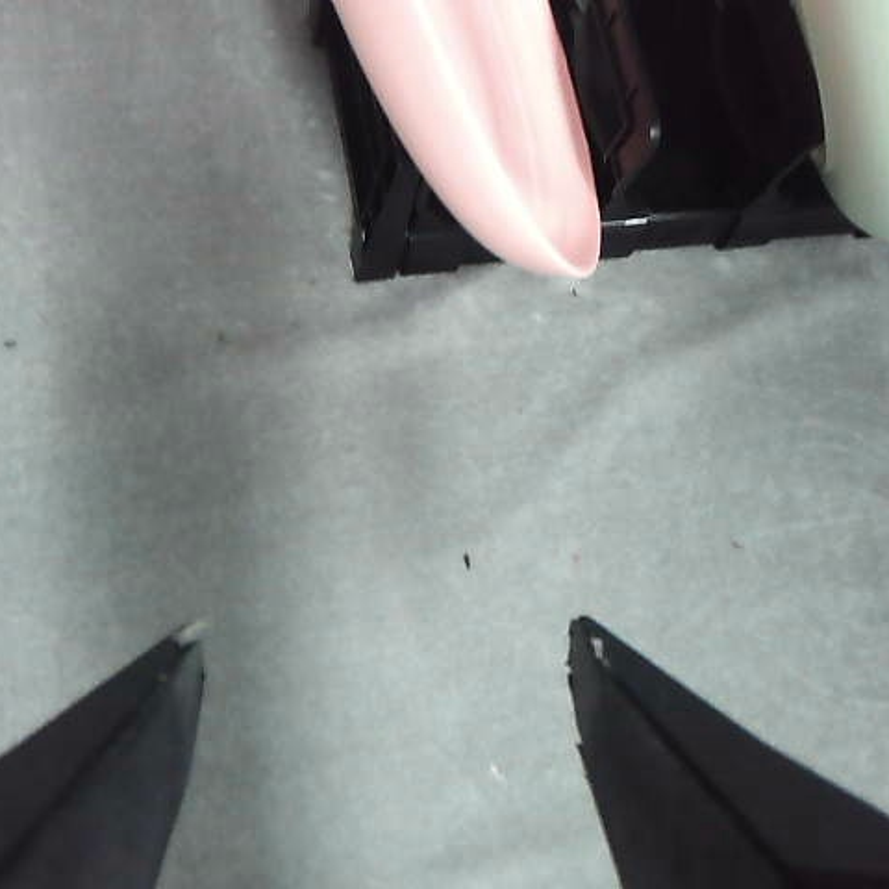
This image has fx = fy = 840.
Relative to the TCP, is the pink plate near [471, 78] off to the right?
yes
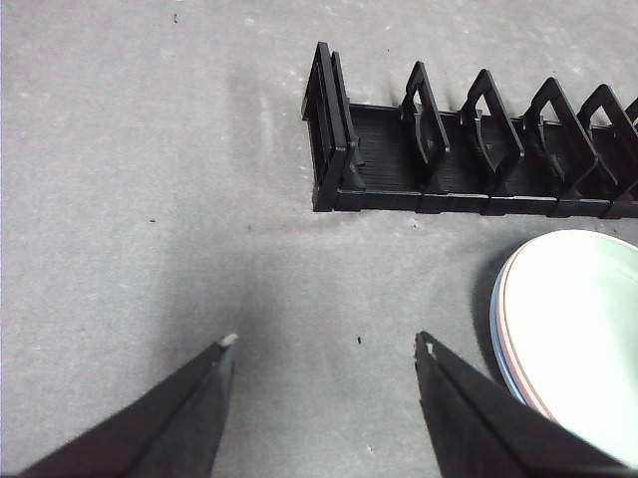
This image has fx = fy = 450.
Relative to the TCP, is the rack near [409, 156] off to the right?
yes
